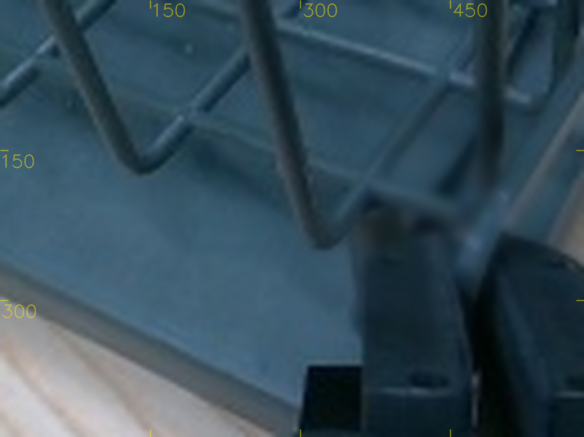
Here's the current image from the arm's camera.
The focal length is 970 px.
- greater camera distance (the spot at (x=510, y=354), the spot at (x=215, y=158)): spot at (x=215, y=158)
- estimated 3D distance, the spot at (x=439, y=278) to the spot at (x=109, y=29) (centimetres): 10.7
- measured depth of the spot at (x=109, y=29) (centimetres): 18.2
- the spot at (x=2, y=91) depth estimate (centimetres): 16.9
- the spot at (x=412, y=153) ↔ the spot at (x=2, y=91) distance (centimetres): 7.1
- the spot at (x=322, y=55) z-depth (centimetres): 16.4
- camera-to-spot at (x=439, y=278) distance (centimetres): 9.4
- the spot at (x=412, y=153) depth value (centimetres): 14.8
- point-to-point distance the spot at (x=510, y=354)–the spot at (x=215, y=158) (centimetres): 8.6
